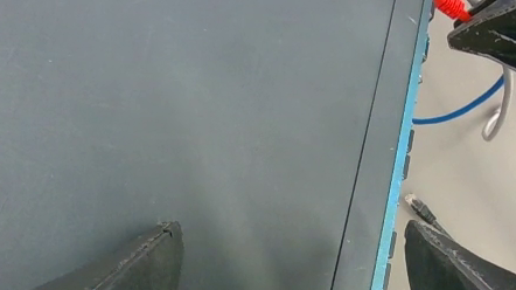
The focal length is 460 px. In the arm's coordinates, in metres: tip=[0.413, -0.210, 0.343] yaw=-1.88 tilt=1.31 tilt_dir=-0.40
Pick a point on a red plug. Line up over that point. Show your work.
Red plug: pixel (450, 4)
Where the gripper would land: (278, 245)
Error right in the picture: about 0.115 m
Error up in the picture: about 0.168 m
Picture right, in the arm's axes = (cos(yaw), sin(yaw)) = (cos(-1.88), sin(-1.88)) = (-0.304, -0.953)
Picture up, in the arm's axes = (-sin(yaw), cos(yaw)) = (0.953, -0.304)
Move = error right * picture right + error up * picture up = 0.115 * (-0.304, -0.953) + 0.168 * (0.953, -0.304) = (0.125, -0.161) m
Target = tip + move = (0.413, -0.210) + (0.125, -0.161) = (0.538, -0.371) m
Length of the move = sqrt(0.125^2 + (-0.161)^2) = 0.204 m
Lined up to begin with (within 0.02 m)? 0.204 >= 0.02, so no
